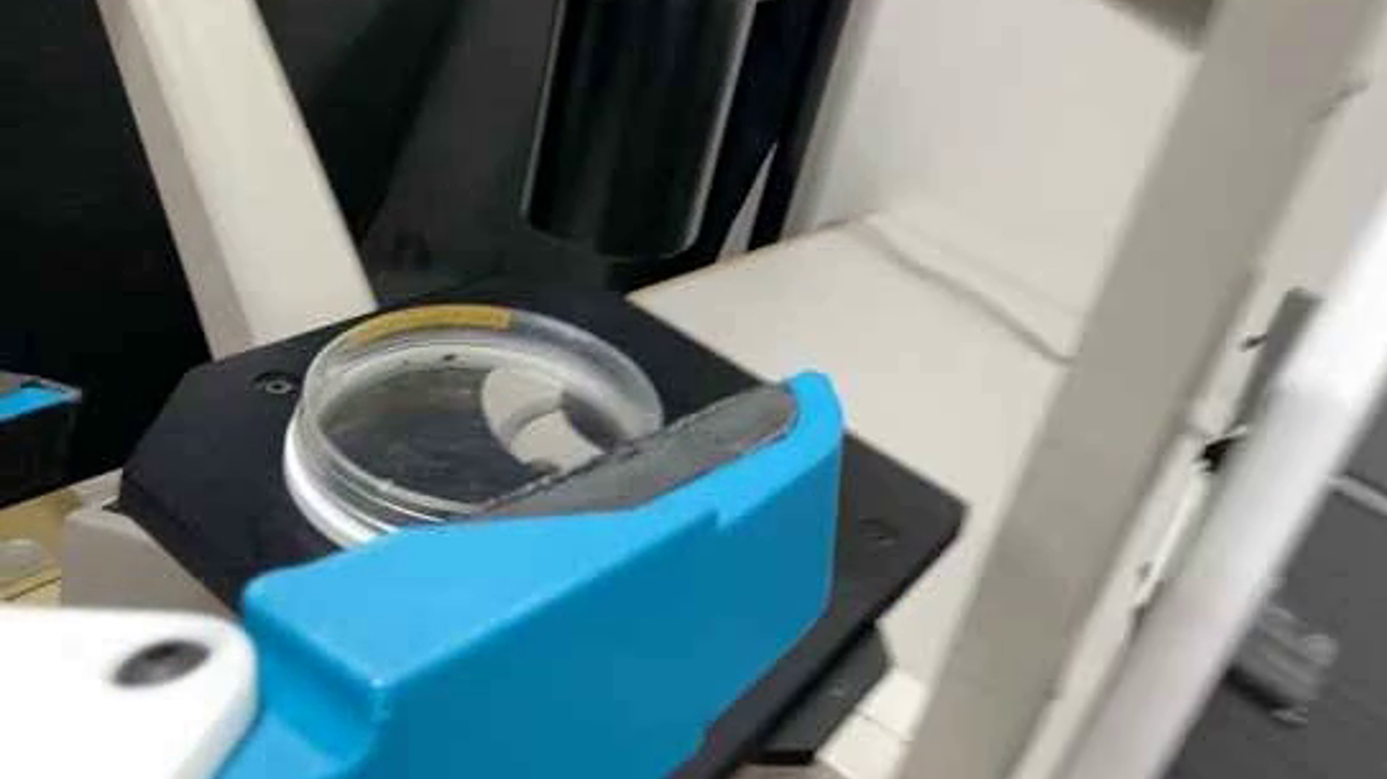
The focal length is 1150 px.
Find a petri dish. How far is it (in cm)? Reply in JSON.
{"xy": [386, 404], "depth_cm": 28.9}
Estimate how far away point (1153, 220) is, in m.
0.213
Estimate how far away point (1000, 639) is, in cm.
24.9
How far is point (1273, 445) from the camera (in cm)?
26.9
